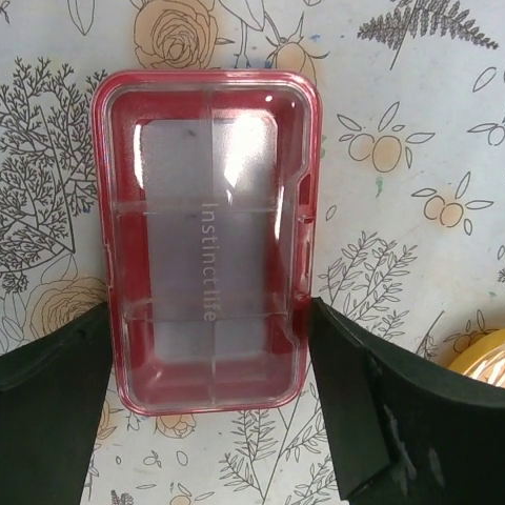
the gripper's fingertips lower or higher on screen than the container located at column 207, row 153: Lower.
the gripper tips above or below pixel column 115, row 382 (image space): Above.
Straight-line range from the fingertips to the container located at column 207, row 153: 5.5 centimeters.
